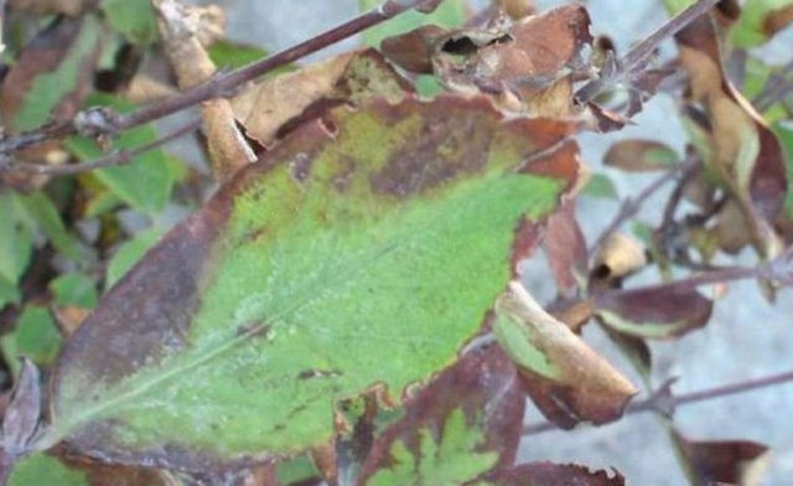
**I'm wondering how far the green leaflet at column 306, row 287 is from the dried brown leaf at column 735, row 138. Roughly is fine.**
116 mm.

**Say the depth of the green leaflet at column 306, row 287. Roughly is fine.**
246 mm.

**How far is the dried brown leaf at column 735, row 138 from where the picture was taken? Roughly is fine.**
343 mm.

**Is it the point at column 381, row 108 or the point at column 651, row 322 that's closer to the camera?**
The point at column 381, row 108.

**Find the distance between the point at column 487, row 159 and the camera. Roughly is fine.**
236 mm.

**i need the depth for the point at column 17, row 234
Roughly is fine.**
388 mm.

